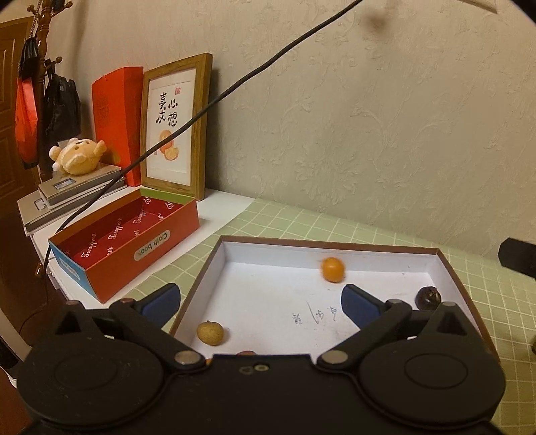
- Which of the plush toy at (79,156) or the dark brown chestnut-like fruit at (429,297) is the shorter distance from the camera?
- The dark brown chestnut-like fruit
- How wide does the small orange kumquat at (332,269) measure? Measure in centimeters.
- Approximately 3.3 centimeters
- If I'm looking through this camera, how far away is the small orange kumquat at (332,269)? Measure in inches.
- Approximately 12.2 inches
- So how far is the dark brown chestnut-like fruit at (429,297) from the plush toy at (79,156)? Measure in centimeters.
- Approximately 84.6 centimeters
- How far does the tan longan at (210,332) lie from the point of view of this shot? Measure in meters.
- Approximately 0.225 meters
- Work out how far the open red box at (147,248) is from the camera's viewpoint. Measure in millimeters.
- Approximately 338 millimeters
